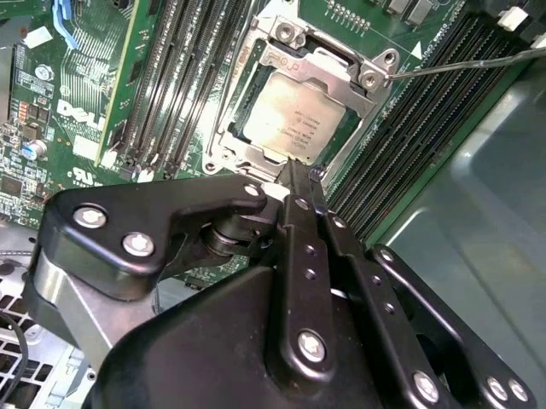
What's the depth of the closed cpu cover @ (334, 76) in this frame?
(A) 1.9 inches
(B) 2.8 inches
(C) 6.0 inches
(D) 4.1 inches
(C)
Say which is nearer to the lens: the point at (241, 83) or the point at (55, 377).
(A) the point at (241, 83)
(B) the point at (55, 377)
(A)
What is the distance between the camera and the point at (513, 293)?
(A) 53.0 inches
(B) 24.4 inches
(C) 11.2 inches
(D) 5.2 inches
(D)
What distance is the point at (33, 87) from the camera at?
(A) 14.4 inches
(B) 6.7 inches
(B)
What's the front-to-back distance from the point at (406, 355) to the point at (413, 220), relative to the camera?
(A) 5.2 inches
(B) 2.5 inches
(C) 3.6 inches
(A)
From the camera, how far is the point at (59, 344)?
(A) 3.3 inches
(B) 9.1 inches
(C) 5.4 inches
(B)
